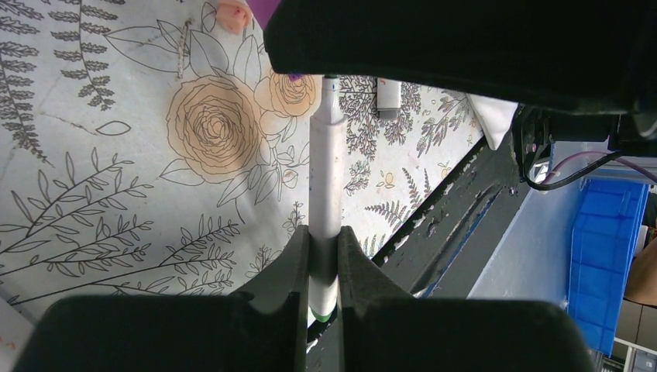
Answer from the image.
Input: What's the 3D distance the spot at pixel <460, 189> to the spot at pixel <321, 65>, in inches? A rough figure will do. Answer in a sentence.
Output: A straight line from the spot at pixel <460, 189> to the spot at pixel <321, 65> would be 9in long.
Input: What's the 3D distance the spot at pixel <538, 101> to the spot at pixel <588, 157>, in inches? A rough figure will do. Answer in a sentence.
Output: A straight line from the spot at pixel <538, 101> to the spot at pixel <588, 157> would be 28in long.
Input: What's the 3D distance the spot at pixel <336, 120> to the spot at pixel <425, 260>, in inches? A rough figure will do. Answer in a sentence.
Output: A straight line from the spot at pixel <336, 120> to the spot at pixel <425, 260> would be 7in long.
